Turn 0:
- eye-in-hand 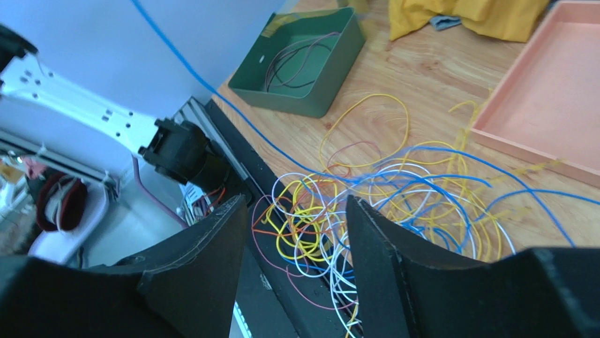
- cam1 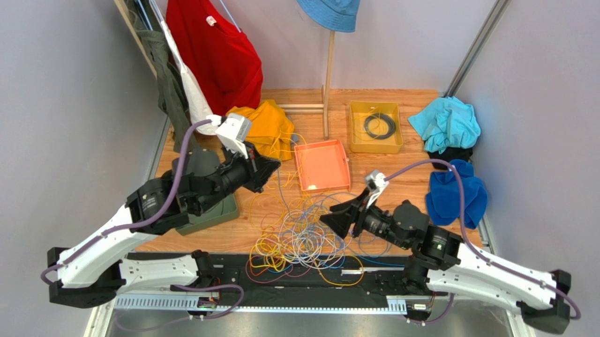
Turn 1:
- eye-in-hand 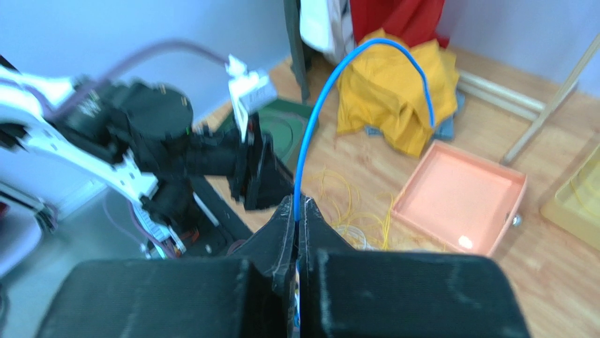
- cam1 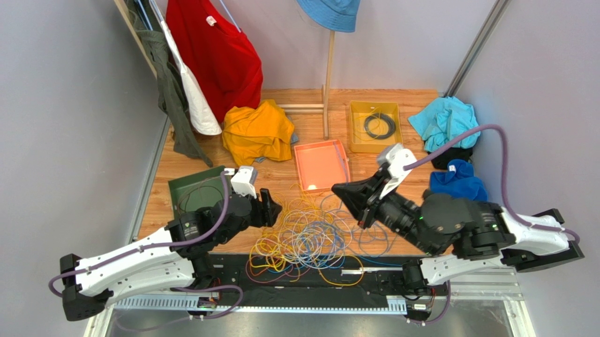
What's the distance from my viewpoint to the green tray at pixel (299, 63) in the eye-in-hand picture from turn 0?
about 58.9 centimetres
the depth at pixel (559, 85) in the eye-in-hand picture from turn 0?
about 32.7 centimetres
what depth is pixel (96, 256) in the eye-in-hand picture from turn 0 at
about 66.9 centimetres
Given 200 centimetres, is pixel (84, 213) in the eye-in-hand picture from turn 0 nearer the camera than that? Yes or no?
yes
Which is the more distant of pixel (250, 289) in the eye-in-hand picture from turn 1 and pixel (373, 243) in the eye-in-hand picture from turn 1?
pixel (373, 243) in the eye-in-hand picture from turn 1
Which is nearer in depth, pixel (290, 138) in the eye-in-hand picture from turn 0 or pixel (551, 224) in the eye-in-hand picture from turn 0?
pixel (551, 224) in the eye-in-hand picture from turn 0
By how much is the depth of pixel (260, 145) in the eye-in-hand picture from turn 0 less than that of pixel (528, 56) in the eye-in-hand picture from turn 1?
12.6 centimetres
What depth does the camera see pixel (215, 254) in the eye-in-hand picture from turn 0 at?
about 9.5 centimetres
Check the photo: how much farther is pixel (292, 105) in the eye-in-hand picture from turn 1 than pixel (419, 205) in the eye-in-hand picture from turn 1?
about 15.6 centimetres
